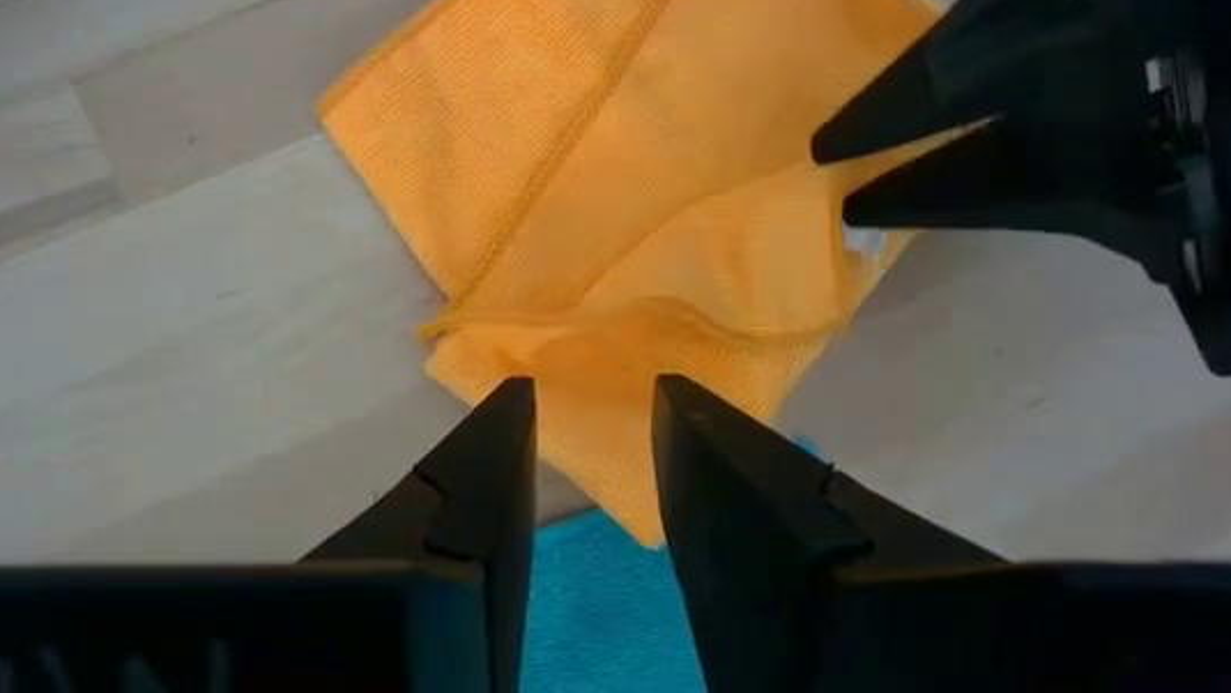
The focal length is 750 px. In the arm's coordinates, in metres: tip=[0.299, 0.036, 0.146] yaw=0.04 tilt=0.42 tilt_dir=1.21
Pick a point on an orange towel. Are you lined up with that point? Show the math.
Orange towel: at (574, 120)
Where the gripper would land: (475, 357)
Error right in the picture ≈ 0.034 m
Error up in the picture ≈ 0.082 m
Picture right, in the arm's axes = (cos(yaw), sin(yaw)) = (cos(0.04), sin(0.04)) = (0.999, 0.040)
Picture up, in the arm's axes = (-sin(yaw), cos(yaw)) = (-0.040, 0.999)
Move = error right × picture right + error up × picture up = 0.034 × (0.999, 0.040) + 0.082 × (-0.040, 0.999) = (0.031, 0.083) m
Target = tip + move = (0.299, 0.036) + (0.031, 0.083) = (0.330, 0.119) m
Distance to move = √(0.031² + 0.083²) = 0.089 m
Lined up (within 0.02 m)? 0.089 ≥ 0.02, so no
